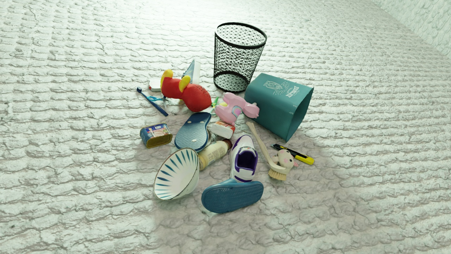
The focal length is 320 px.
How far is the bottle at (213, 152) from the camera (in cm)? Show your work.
Opposite edges: (199, 162), (231, 141)
Physical size parallel to the image plane ≈ 13.1 cm
Size in the image = √((231 - 199)² + (162 - 141)²) = 38 px
Depth = focal length × physical size / size in the image = 320 × 13.1 / 38 = 110.3 cm
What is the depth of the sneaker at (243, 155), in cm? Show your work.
Opposite edges: (243, 134), (243, 182)
Physical size parallel to the image plane ≈ 16.1 cm
Size in the image = 182 - 134 = 48 px
Depth = focal length × physical size / size in the image = 320 × 16.1 / 48 = 107.3 cm
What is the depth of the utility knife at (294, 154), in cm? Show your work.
Opposite edges: (271, 145), (313, 162)
Physical size parallel to the image plane ≈ 17.4 cm
Size in the image = √((313 - 271)² + (162 - 145)²) = 45 px
Depth = focal length × physical size / size in the image = 320 × 17.4 / 45 = 123.7 cm
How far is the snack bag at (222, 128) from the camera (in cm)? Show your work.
Opposite edges: (212, 125), (233, 133)
Physical size parallel to the image plane ≈ 8.2 cm
Size in the image = √((233 - 212)² + (133 - 125)²) = 22 px
Depth = focal length × physical size / size in the image = 320 × 8.2 / 22 = 119.3 cm
